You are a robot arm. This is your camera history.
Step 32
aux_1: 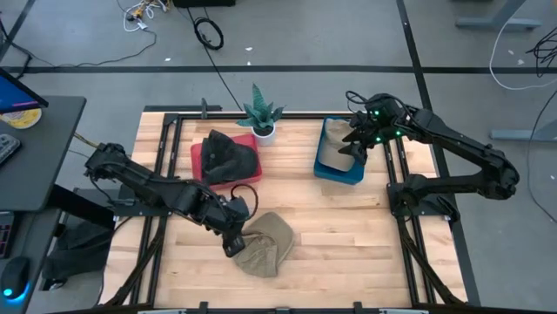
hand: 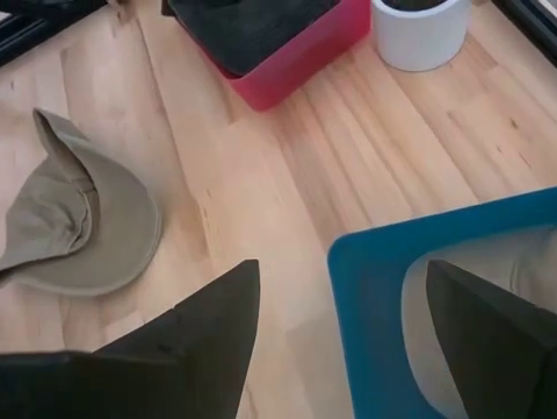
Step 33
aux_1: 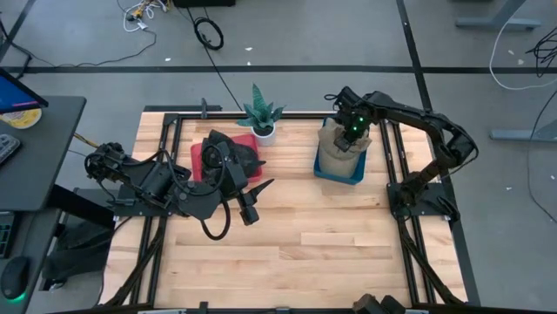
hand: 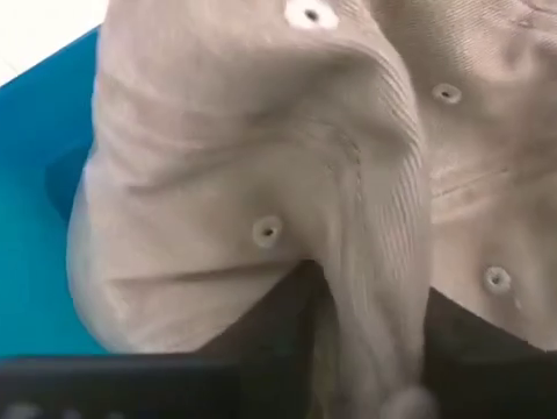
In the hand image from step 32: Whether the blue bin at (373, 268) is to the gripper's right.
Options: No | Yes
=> Yes
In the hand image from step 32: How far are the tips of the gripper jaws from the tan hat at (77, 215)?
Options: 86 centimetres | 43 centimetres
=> 43 centimetres
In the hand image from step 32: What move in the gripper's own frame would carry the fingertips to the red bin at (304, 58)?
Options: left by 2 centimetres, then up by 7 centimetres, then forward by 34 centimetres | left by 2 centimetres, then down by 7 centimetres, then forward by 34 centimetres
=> left by 2 centimetres, then up by 7 centimetres, then forward by 34 centimetres
